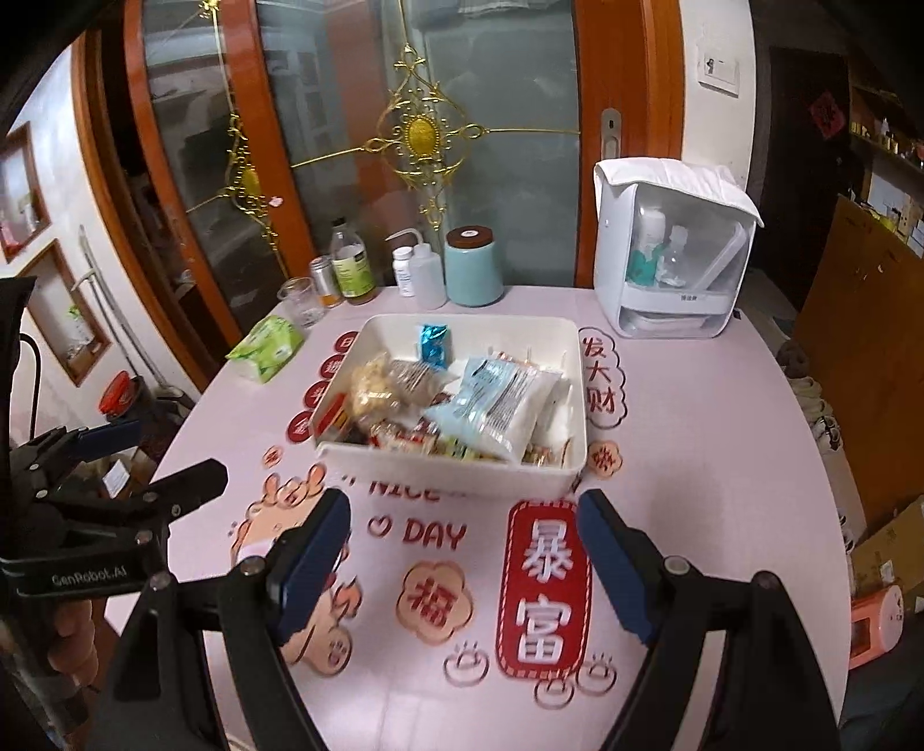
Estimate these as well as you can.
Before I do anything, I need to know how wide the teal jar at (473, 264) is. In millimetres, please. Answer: 97
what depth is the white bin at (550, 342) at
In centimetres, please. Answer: 49.5
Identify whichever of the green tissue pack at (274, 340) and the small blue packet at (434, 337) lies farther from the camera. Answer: green tissue pack
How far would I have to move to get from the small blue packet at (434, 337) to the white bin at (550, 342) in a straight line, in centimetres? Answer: 16.7
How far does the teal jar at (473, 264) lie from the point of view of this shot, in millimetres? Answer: 589
